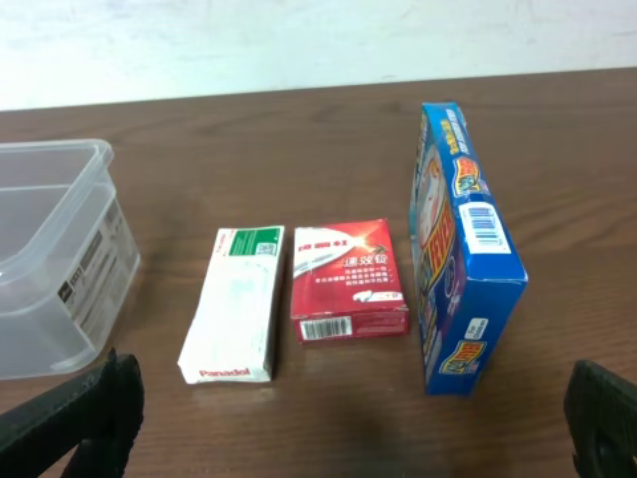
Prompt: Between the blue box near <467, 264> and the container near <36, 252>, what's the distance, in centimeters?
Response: Around 20.3 cm, point to point.

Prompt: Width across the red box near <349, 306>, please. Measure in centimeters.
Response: Somewhere near 6.6 cm.

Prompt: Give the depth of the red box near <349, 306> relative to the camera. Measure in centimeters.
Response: 25.9 cm.

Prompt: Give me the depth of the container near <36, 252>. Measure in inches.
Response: 8.1 in from the camera.

